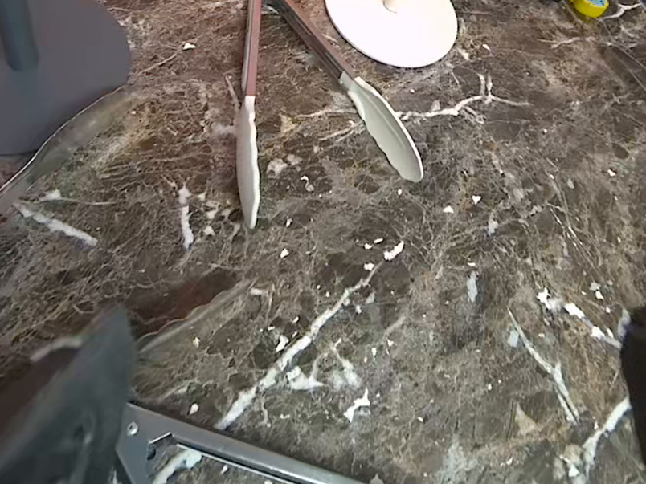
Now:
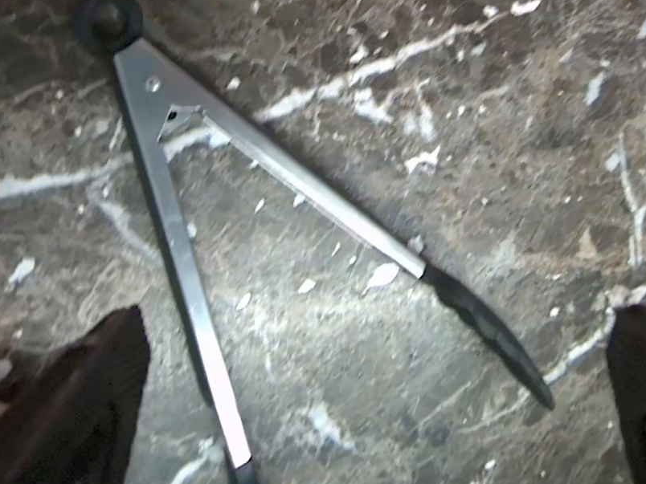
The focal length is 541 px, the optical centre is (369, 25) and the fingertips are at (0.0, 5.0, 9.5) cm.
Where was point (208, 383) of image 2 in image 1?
out of view
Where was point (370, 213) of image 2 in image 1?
[330, 468]
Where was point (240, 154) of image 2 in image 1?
[212, 464]
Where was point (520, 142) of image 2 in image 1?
[430, 356]
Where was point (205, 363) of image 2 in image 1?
out of view
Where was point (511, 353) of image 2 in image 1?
out of view
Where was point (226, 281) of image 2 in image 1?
out of view
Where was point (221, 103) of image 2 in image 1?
[188, 425]
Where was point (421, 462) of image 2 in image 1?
out of view
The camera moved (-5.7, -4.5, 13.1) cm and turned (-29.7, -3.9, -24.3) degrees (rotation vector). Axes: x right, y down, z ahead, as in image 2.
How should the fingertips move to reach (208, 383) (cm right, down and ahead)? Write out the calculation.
In image 1: out of view, so can't triangulate
Estimated depth ≈ 19.0 cm
Right of the camera ≈ -5.7 cm
Down from the camera ≈ 11.8 cm
From the fingertips = (right, down, depth) - fingertips = (-5.7, 11.8, 19.0) - (0.0, 5.0, 9.5) = (-5.7, 6.8, 9.5) cm
Between the fingers? no
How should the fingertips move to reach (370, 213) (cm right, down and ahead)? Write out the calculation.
In image 1: (330, 468)
Lens distortion: small, but non-square pixels can throw off triangulation
Estimated depth ≈ 24.1 cm
Right of the camera ≈ 0.0 cm
Down from the camera ≈ 7.9 cm
From the fingertips = (right, down, depth) - fingertips = (0.0, 7.9, 24.1) - (0.0, 5.0, 9.5) = (0.0, 2.9, 14.6) cm
Between the fingers? no
